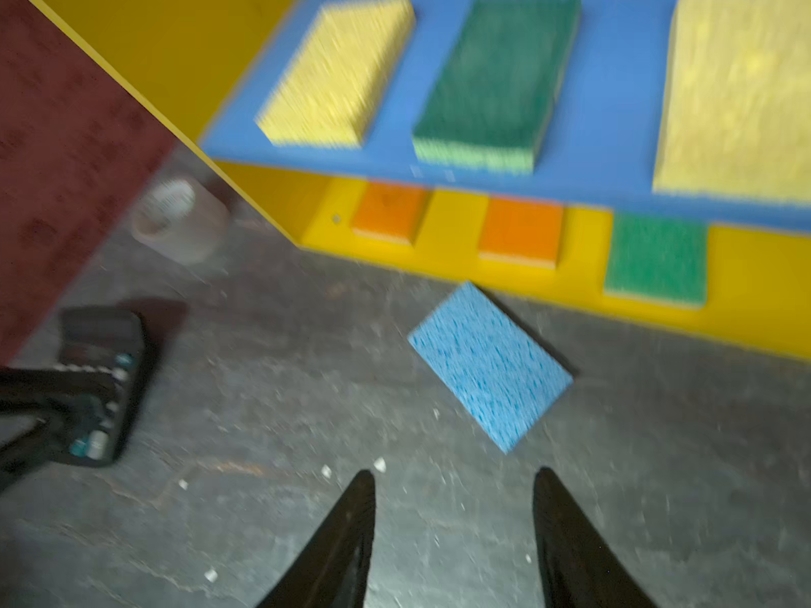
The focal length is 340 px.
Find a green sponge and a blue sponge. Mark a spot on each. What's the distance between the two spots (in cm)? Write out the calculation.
Green sponge: at (480, 127), depth ≈ 18.2 cm
Blue sponge: at (507, 381), depth ≈ 27.6 cm
Offset in the image plane ≈ 15.1 cm
Depth offset = 27.6 - 18.2 = 9.4 cm
Straight-line distance = √(offset in the image plane² + depth offset²) = √(15.1² + 9.4²) = 17.8 cm
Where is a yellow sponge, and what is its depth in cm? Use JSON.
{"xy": [325, 100], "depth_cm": 22.9}
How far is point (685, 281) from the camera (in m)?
0.253
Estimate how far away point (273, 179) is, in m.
0.332
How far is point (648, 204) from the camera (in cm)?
16.7
